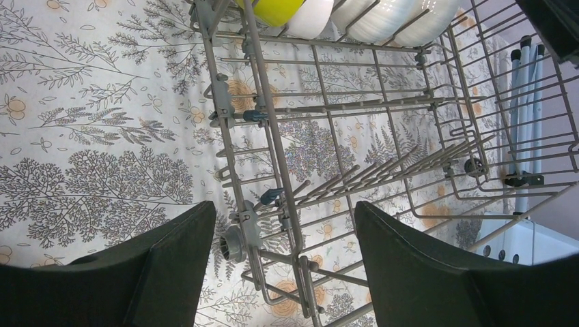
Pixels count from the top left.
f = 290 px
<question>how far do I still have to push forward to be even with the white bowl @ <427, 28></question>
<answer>0.269m</answer>
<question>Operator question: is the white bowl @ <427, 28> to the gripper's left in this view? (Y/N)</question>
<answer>N</answer>
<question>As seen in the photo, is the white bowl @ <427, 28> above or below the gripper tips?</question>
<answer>above</answer>
